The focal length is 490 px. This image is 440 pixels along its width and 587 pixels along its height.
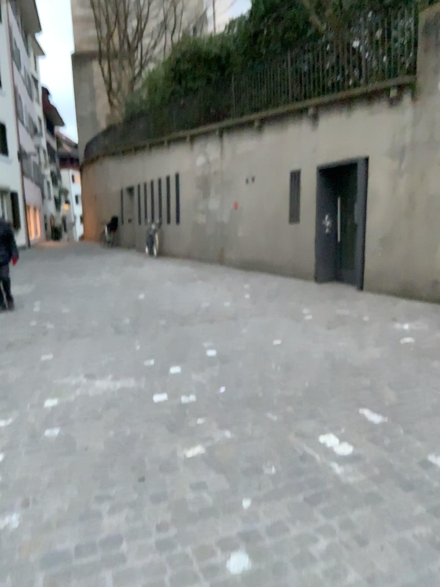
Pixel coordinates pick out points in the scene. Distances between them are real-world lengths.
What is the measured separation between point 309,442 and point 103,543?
1.23 m

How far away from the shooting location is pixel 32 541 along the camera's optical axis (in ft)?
6.59

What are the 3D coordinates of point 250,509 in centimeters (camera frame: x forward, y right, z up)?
(212, 13, -96)

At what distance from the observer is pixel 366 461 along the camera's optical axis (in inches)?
96.9

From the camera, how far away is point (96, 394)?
3.71 meters

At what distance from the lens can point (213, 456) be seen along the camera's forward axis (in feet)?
8.64

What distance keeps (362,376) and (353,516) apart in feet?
5.88

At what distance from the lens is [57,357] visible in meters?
4.77

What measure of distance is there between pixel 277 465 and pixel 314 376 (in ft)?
4.63

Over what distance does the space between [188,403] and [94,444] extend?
76 centimetres

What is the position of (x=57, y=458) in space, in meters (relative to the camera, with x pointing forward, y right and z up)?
(2.74, -0.90, -0.96)

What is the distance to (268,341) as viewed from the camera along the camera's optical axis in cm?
476

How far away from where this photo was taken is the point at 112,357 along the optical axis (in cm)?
464

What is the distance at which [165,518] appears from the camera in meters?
2.09

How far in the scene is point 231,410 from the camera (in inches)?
128

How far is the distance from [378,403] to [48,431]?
2131mm

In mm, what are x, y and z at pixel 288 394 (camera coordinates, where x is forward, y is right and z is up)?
(3457, 493, -758)
